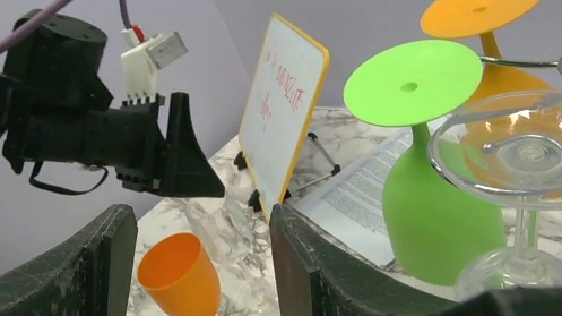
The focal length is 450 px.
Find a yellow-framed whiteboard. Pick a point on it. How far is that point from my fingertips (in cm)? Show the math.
Where the fingertips would meet: pixel (200, 214), depth ≈ 14.9 cm
Yellow-framed whiteboard: pixel (294, 62), depth ≈ 70.6 cm
Ahead = object depth - fingertip depth = 70.6 - 14.9 = 55.7 cm
Right of the fingertips ≈ 12.7 cm
Down from the fingertips ≈ -16.8 cm
Total distance = sqrt(ahead^2 + right^2 + down^2) = sqrt(55.7^2 + 12.7^2 + (-16.8)^2) = 59.5 cm
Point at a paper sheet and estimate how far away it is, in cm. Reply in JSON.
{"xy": [346, 206], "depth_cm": 69.1}
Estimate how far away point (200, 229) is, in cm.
81.3
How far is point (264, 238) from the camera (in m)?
0.719
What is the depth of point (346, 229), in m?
0.653
